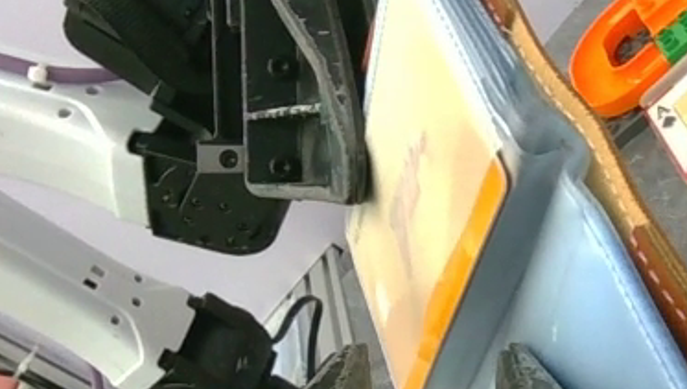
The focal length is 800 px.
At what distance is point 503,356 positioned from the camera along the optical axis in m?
0.134

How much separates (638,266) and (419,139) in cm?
5.8

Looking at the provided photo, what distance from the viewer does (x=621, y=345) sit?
10.4 centimetres

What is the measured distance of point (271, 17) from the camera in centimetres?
25.0

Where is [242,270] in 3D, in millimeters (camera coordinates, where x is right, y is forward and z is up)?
(-107, 878, -83)

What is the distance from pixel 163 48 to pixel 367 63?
16.5 cm

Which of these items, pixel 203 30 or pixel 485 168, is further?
pixel 203 30

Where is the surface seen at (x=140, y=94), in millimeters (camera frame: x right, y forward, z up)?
(-92, 390, 45)

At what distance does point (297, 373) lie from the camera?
0.720m

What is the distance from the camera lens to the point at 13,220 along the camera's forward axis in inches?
19.56

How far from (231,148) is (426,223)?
0.387ft

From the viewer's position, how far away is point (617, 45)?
1.874 ft

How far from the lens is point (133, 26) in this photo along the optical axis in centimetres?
33.7

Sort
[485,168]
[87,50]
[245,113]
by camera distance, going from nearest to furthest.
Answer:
[485,168], [245,113], [87,50]

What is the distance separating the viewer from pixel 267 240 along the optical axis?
391 mm

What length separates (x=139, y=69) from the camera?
1.152ft

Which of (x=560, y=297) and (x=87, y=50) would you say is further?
(x=87, y=50)

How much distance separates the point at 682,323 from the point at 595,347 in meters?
0.016

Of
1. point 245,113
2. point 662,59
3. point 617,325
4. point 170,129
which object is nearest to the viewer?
point 617,325

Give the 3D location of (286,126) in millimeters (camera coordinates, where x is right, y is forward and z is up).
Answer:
(-16, 246, 20)

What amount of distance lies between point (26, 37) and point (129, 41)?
473 millimetres

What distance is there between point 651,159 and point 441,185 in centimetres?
37.8
